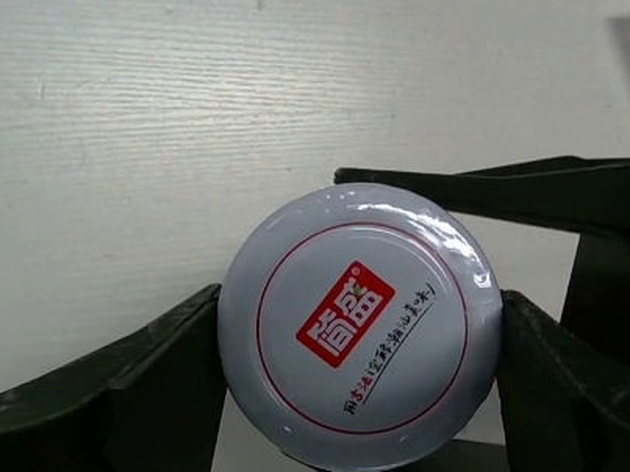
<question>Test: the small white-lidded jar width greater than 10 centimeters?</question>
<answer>No.</answer>
